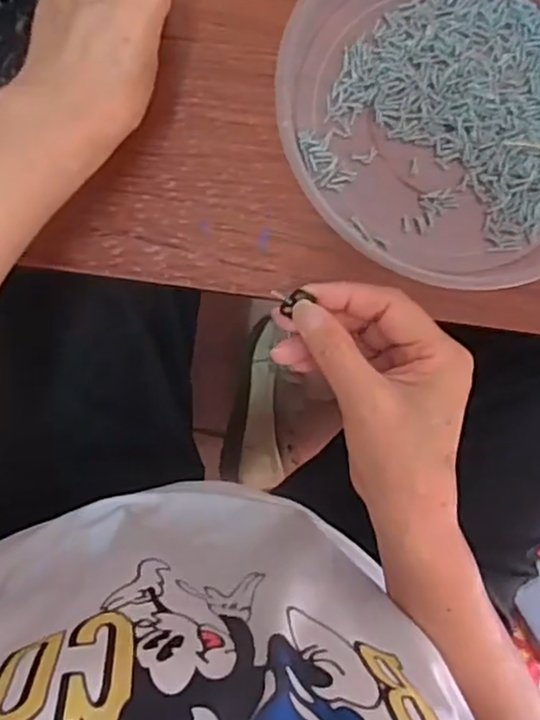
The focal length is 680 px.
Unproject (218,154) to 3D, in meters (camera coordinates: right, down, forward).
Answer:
(-0.033, -0.134, 0.436)

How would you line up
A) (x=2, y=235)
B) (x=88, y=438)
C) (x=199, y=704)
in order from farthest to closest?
(x=88, y=438) > (x=2, y=235) > (x=199, y=704)

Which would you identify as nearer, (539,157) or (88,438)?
(539,157)

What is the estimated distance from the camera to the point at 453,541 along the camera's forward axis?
0.33m

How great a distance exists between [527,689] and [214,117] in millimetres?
384

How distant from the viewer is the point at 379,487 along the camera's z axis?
32.4 cm

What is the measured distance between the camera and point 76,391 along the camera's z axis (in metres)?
0.49

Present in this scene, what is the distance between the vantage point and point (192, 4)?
1.423 ft

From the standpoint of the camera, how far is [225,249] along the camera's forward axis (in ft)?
1.42

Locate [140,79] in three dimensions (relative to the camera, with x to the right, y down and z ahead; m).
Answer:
(-0.068, -0.149, 0.354)

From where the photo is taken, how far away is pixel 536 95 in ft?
1.46

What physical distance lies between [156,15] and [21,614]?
312 mm

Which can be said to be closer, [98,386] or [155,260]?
[155,260]

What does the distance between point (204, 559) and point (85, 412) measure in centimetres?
15.5

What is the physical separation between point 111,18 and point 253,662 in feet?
1.03

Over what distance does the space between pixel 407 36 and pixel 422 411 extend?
0.896ft

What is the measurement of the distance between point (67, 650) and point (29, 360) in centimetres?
26.6

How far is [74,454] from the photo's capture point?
19.29 inches

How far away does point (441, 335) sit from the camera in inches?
12.40

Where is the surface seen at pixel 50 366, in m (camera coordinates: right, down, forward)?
(-0.156, 0.003, 0.496)

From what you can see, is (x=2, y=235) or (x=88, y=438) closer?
(x=2, y=235)

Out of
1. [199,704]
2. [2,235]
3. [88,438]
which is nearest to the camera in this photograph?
[199,704]

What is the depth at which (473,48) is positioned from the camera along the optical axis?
443 millimetres
